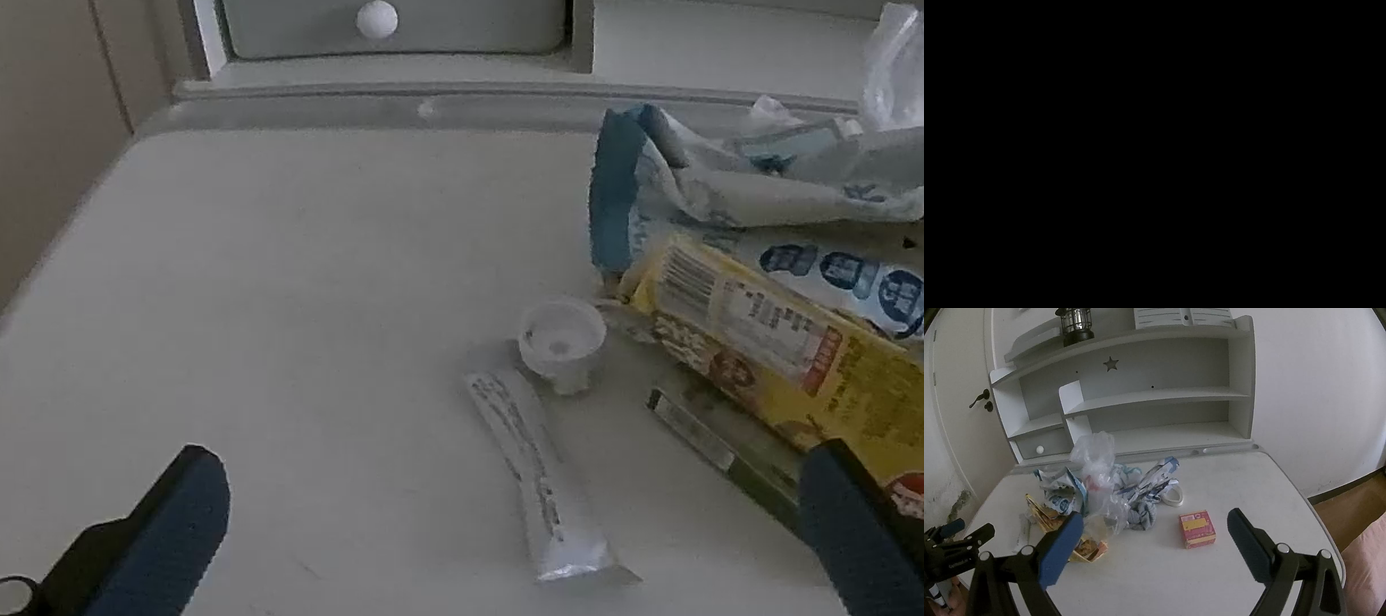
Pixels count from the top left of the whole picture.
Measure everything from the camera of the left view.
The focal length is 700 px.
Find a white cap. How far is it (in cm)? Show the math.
Position in the image: (561, 345)
Edge pixels: (547, 388), (572, 296)
Size in pixels = sqrt((572 - 547)**2 + (388 - 296)**2) = 95 px
Actual size ~ 3.4 cm
Depth = focal length * actual size / size in pixels = 700 * 3.4 / 95 = 25.1 cm
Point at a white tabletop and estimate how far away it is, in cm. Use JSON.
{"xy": [300, 311], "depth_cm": 27.6}
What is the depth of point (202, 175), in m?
0.351
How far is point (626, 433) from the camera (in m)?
0.230
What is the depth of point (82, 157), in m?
0.668
